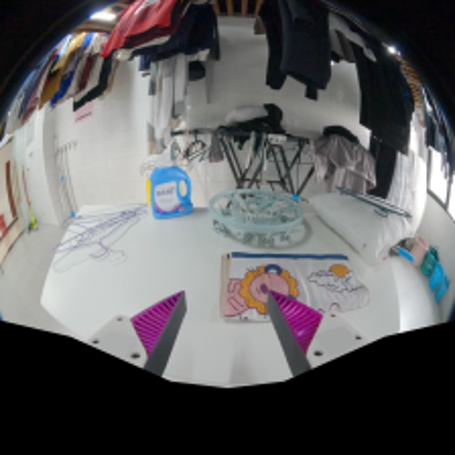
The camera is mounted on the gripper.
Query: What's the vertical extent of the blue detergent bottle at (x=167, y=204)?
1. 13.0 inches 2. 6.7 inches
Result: 2. 6.7 inches
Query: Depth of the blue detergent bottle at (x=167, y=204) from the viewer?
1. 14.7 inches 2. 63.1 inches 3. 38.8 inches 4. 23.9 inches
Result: 4. 23.9 inches
